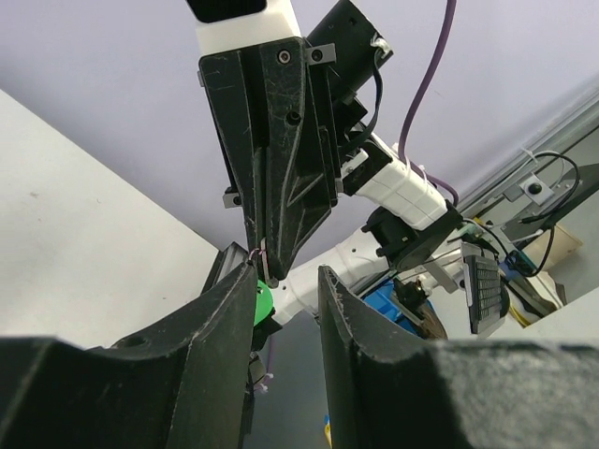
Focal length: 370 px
Q1. Depth check: which is nearer the camera, pixel (515, 238) or the bright green oval tag at (263, 303)? Answer in a sentence.
A1. In the depth comparison of pixel (515, 238) and the bright green oval tag at (263, 303), the closer one is the bright green oval tag at (263, 303).

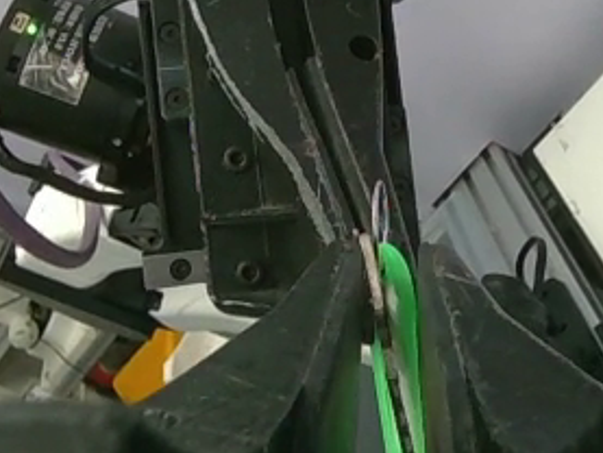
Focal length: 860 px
Q2. Depth check: which is nearer the camera, pixel (57, 360) or the green tag at (405, 386)? Answer in a sentence.
A2. In the depth comparison of pixel (57, 360) and the green tag at (405, 386), the closer one is the green tag at (405, 386).

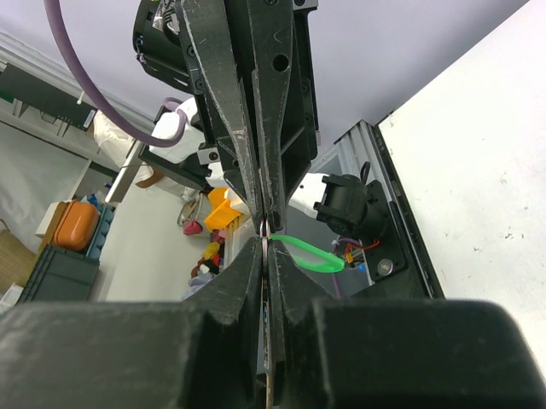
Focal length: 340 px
Q3. Depth check: which is nearer the camera, pixel (125, 342) or pixel (355, 129)? Answer in a sentence.
A3. In the depth comparison of pixel (125, 342) and pixel (355, 129), the closer one is pixel (125, 342).

